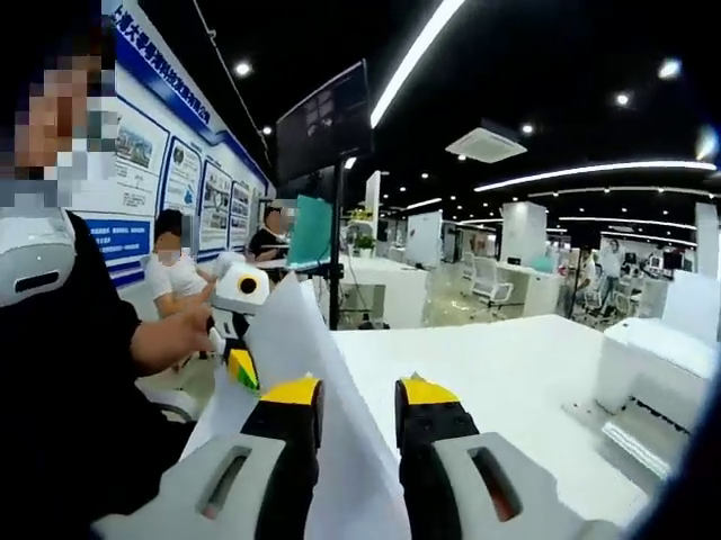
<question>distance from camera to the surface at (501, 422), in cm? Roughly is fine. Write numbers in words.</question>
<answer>Twenty-six centimetres</answer>
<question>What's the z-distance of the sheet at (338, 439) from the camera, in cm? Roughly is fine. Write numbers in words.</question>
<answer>Thirteen centimetres</answer>
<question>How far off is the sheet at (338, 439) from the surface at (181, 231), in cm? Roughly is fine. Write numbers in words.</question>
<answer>One hundred forty-five centimetres</answer>
